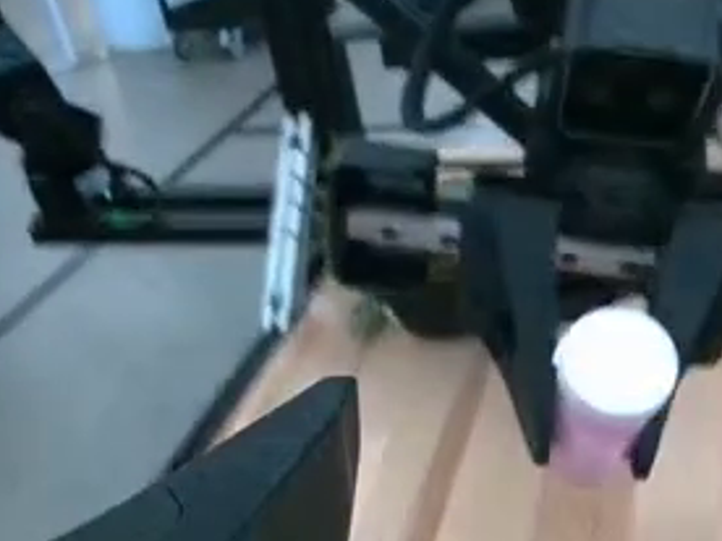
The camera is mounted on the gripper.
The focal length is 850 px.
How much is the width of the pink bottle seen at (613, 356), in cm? About 2.4cm
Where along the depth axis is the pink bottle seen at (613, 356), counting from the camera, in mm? About 191mm
